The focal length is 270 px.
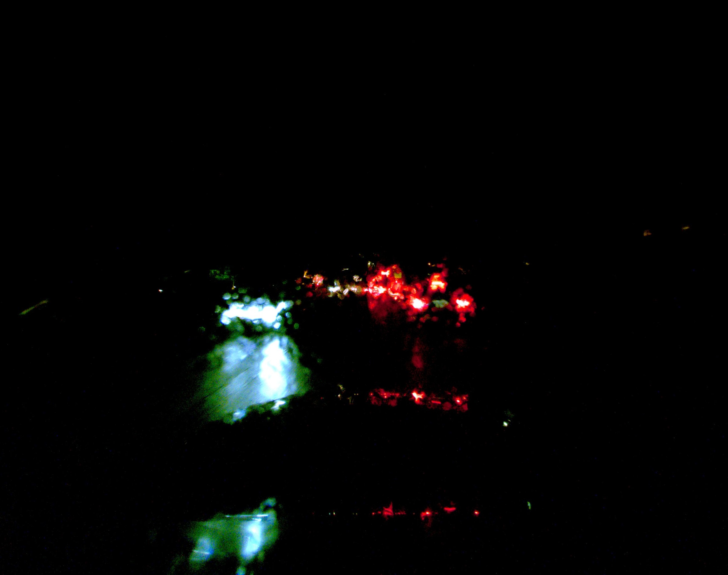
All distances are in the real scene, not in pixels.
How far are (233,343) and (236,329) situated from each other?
2913mm

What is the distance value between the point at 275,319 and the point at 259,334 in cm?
77

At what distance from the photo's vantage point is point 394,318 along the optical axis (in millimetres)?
12698

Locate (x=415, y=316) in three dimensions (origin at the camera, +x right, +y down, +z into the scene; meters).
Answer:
(1.60, 1.03, 9.36)

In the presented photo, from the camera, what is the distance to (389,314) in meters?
14.5

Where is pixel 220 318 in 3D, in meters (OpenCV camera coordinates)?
(-7.42, 1.63, 13.61)

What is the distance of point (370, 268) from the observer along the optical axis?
211 feet

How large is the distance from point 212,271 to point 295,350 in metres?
50.2

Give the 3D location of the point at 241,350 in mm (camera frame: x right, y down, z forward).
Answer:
(-3157, 1577, 6717)

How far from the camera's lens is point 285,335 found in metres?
8.74

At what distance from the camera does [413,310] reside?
9562 mm

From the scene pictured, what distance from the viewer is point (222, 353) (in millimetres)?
6438

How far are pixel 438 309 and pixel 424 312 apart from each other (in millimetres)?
481

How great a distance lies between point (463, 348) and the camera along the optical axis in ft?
21.9

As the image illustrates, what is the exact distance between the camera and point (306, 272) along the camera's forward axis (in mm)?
58955

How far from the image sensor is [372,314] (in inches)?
575

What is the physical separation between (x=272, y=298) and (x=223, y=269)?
43.6 meters
